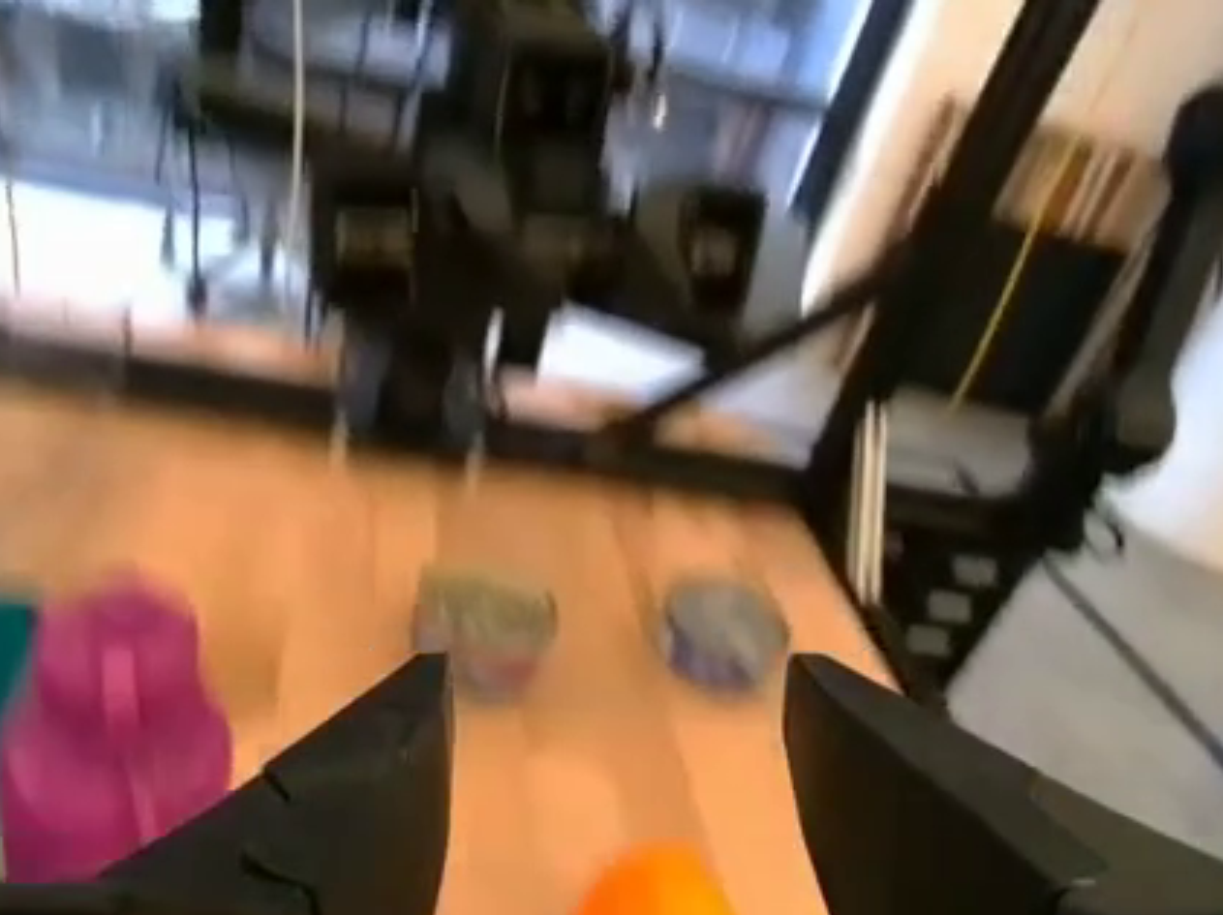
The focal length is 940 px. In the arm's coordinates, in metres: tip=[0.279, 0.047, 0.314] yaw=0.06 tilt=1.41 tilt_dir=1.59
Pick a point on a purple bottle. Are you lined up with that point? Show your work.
Purple bottle: pixel (117, 730)
Going straight down, the gripper lands: below the picture
Error right in the picture ≈ -0.104 m
Error up in the picture ≈ 0.124 m
Picture right, in the arm's axes = (cos(yaw), sin(yaw)) = (cos(0.06), sin(0.06)) = (0.998, 0.060)
Picture up, in the arm's axes = (-sin(yaw), cos(yaw)) = (-0.060, 0.998)
Move = error right × picture right + error up × picture up = -0.104 × (0.998, 0.060) + 0.124 × (-0.060, 0.998) = (-0.111, 0.118) m
Target = tip + move = (0.279, 0.047) + (-0.111, 0.118) = (0.168, 0.165) m
Distance to move = √((-0.111)² + 0.118²) = 0.162 m
Lined up (within 0.02 m)? 0.162 ≥ 0.02, so no
